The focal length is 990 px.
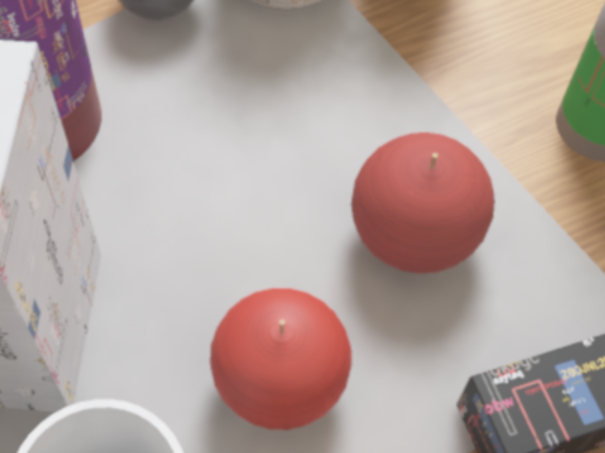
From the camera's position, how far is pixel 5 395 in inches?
18.36

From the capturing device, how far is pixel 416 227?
479mm

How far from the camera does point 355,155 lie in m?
0.566

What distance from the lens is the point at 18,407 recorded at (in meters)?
0.480

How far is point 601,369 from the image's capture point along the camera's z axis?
46.3 cm

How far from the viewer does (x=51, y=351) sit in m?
0.434

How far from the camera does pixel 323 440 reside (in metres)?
0.481

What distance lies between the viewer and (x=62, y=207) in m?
0.435

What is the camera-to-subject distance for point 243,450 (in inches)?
18.79
